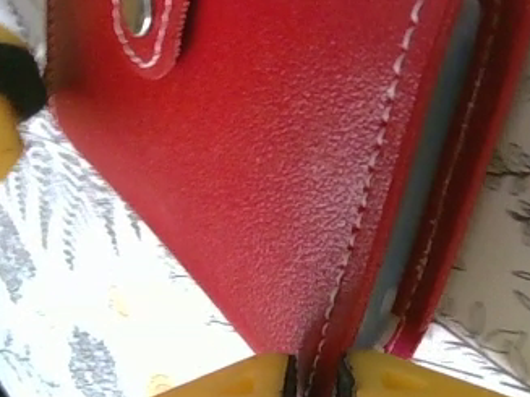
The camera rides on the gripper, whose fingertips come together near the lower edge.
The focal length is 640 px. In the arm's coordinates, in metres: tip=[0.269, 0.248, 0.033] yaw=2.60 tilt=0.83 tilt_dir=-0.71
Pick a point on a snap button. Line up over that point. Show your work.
Snap button: at (136, 0)
Going straight down, the gripper lands at: (317, 379)
Gap right in the picture ≈ -0.036 m
Gap up in the picture ≈ 0.053 m
Picture right, in the arm's axes = (cos(yaw), sin(yaw)) = (cos(2.60), sin(2.60)) = (-0.857, 0.516)
Picture up, in the arm's axes = (-sin(yaw), cos(yaw)) = (-0.516, -0.857)
Move = gap right * picture right + gap up * picture up = -0.036 * (-0.857, 0.516) + 0.053 * (-0.516, -0.857) = (0.004, -0.064) m
Goal = tip + move = (0.269, 0.248) + (0.004, -0.064) = (0.273, 0.184) m
Distance to move = sqrt(0.004^2 + (-0.064)^2) = 0.064 m
Already lined up (within 0.02 m)? 0.064 >= 0.02, so no
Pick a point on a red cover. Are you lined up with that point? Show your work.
Red cover: at (256, 123)
Going straight down, the gripper lands at: (317, 379)
Gap right in the picture ≈ -0.013 m
Gap up in the picture ≈ 0.037 m
Picture right, in the arm's axes = (cos(yaw), sin(yaw)) = (cos(2.60), sin(2.60)) = (-0.857, 0.516)
Picture up, in the arm's axes = (-sin(yaw), cos(yaw)) = (-0.516, -0.857)
Move = gap right * picture right + gap up * picture up = -0.013 * (-0.857, 0.516) + 0.037 * (-0.516, -0.857) = (-0.008, -0.038) m
Goal = tip + move = (0.269, 0.248) + (-0.008, -0.038) = (0.261, 0.210) m
Distance to move = sqrt((-0.008)^2 + (-0.038)^2) = 0.039 m
Lined up (within 0.02 m)? 0.039 >= 0.02, so no
